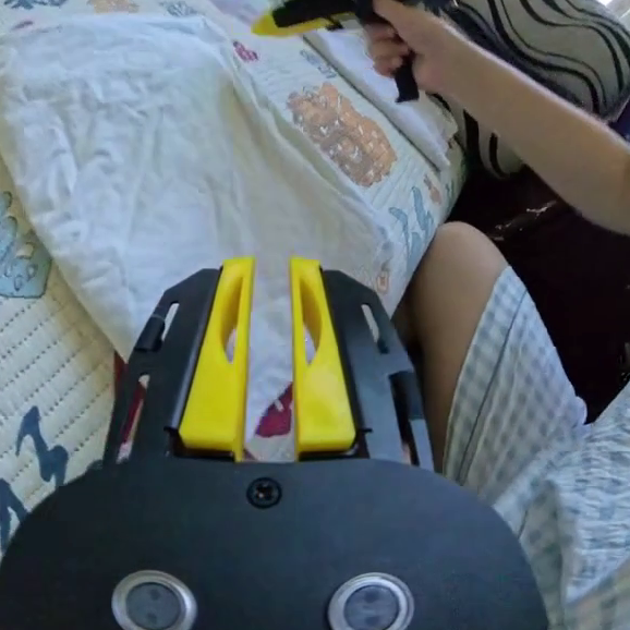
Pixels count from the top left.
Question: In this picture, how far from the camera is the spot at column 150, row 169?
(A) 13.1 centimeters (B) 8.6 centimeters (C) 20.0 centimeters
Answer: (C) 20.0 centimeters

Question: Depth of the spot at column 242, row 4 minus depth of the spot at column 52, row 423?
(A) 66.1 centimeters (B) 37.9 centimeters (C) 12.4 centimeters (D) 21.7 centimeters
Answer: (D) 21.7 centimeters

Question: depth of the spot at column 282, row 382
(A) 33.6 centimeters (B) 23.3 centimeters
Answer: (B) 23.3 centimeters

